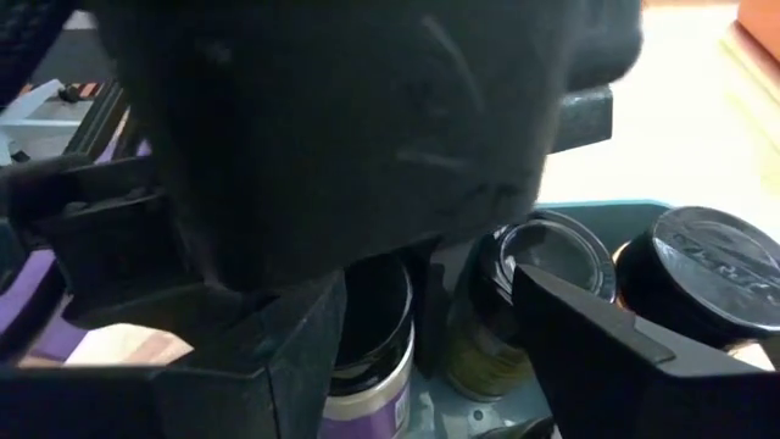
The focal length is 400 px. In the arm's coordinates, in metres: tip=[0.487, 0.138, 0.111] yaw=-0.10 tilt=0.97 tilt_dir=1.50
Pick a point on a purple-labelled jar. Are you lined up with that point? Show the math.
Purple-labelled jar: at (372, 355)
Going straight down, the gripper lands at: (425, 311)
Error right in the picture ≈ -0.014 m
Error up in the picture ≈ -0.018 m
Picture right, in the arm's axes = (cos(yaw), sin(yaw)) = (cos(-0.10), sin(-0.10)) = (0.995, -0.100)
Picture up, in the arm's axes = (-sin(yaw), cos(yaw)) = (0.100, 0.995)
Move = error right × picture right + error up × picture up = -0.014 × (0.995, -0.100) + (-0.018) × (0.100, 0.995) = (-0.016, -0.017) m
New position = tip + move = (0.487, 0.138) + (-0.016, -0.017) = (0.471, 0.121) m
Distance to move = √((-0.016)² + (-0.017)²) = 0.023 m
Lined up (within 0.02 m)? 0.023 ≥ 0.02, so no
